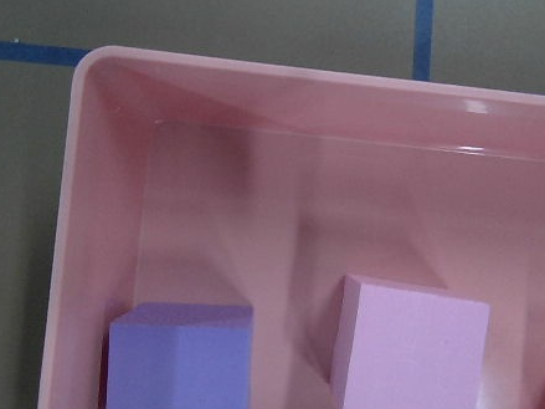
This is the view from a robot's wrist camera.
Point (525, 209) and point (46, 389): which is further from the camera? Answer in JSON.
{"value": "point (525, 209)"}
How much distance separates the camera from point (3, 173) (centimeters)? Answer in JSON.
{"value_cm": 32.3}
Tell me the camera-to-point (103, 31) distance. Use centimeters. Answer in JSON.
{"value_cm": 32.5}
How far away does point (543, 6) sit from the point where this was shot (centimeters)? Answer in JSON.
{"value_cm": 32.9}
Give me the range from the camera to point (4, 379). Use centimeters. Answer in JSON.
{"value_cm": 32.2}
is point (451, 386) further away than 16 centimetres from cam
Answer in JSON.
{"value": true}
